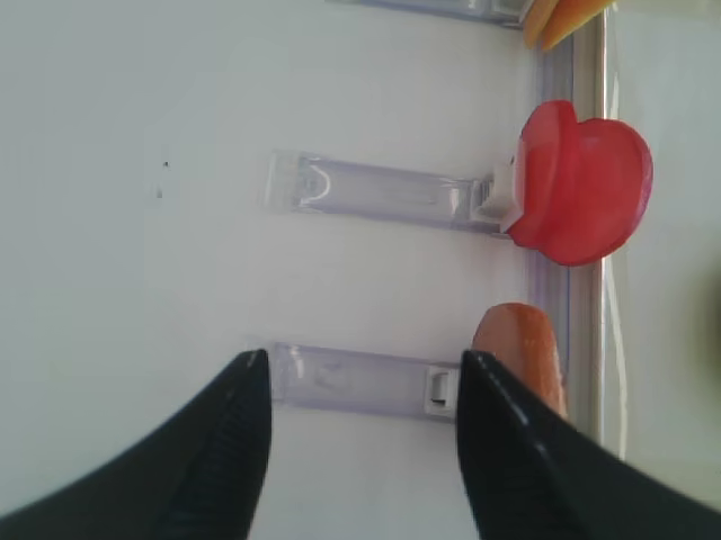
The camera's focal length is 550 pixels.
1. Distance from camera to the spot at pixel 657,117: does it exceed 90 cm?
No.
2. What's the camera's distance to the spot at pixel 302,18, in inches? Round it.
14 in.
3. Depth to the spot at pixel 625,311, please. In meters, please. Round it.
0.34 m.
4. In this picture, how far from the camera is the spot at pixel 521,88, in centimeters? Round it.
36 cm.
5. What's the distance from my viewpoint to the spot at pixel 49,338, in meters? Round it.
0.30 m.
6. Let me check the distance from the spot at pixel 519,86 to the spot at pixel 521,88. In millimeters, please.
2 mm.
